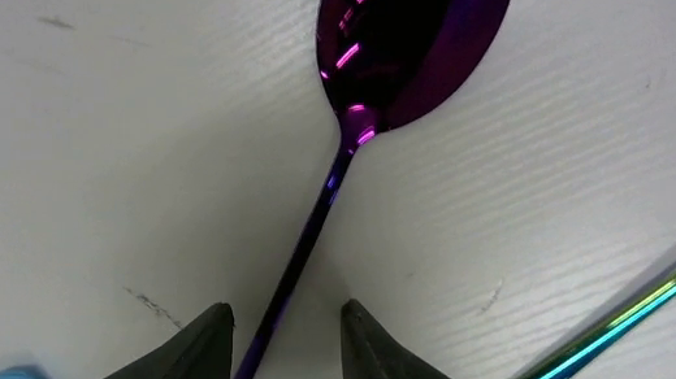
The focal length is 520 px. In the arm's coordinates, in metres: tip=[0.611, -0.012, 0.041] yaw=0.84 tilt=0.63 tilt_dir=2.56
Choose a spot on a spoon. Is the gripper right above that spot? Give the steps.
Spoon: at (420, 21)
Going straight down, the gripper lands at: (288, 306)
Gap right in the picture: about 0.035 m
Gap up in the picture: about 0.077 m
Picture right, in the arm's axes = (cos(yaw), sin(yaw)) = (cos(0.84), sin(0.84)) = (0.667, 0.745)
Picture up, in the arm's axes = (-sin(yaw), cos(yaw)) = (-0.745, 0.667)
Move = gap right * picture right + gap up * picture up = 0.035 * (0.667, 0.745) + 0.077 * (-0.745, 0.667) = (-0.034, 0.077) m
Target = tip + move = (0.611, -0.012) + (-0.034, 0.077) = (0.577, 0.065) m
Distance to move = sqrt((-0.034)^2 + 0.077^2) = 0.084 m
Lined up (within 0.02 m)? 0.084 >= 0.02, so no
